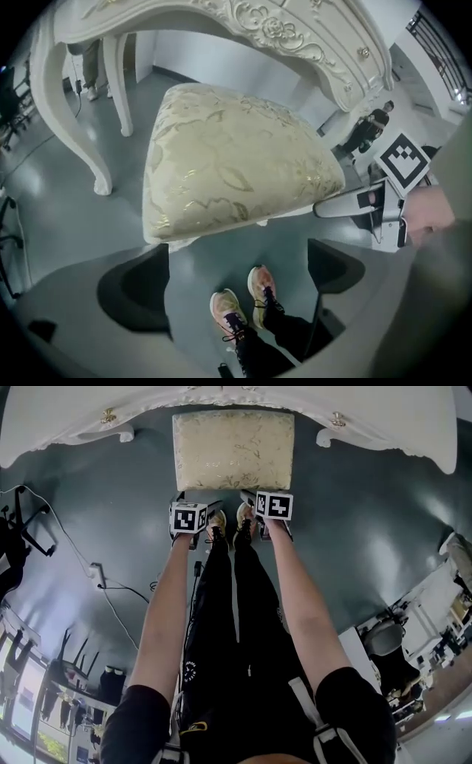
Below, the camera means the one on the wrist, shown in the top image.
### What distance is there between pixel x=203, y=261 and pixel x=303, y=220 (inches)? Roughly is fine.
24 inches

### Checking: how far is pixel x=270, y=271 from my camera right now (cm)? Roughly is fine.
44 centimetres

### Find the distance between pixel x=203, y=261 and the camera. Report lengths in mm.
377 millimetres

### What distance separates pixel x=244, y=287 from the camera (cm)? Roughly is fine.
37 centimetres

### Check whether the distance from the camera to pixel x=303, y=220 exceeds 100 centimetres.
no

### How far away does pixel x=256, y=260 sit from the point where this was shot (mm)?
442 millimetres

